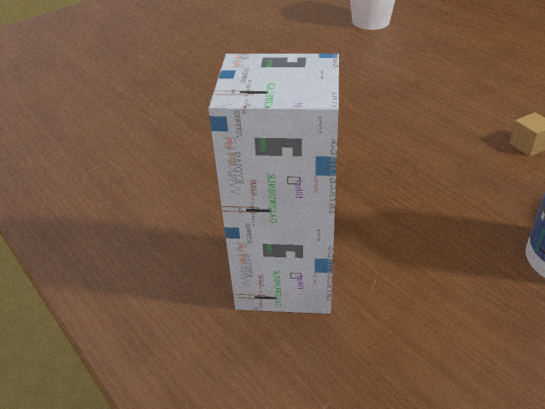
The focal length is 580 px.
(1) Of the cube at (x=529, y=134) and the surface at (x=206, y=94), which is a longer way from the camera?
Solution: The surface at (x=206, y=94).
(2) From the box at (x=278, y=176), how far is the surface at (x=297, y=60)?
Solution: 78 millimeters.
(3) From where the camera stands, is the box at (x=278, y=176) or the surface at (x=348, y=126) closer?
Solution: The box at (x=278, y=176).
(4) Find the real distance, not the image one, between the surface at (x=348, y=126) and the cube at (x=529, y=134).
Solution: 189 millimeters.
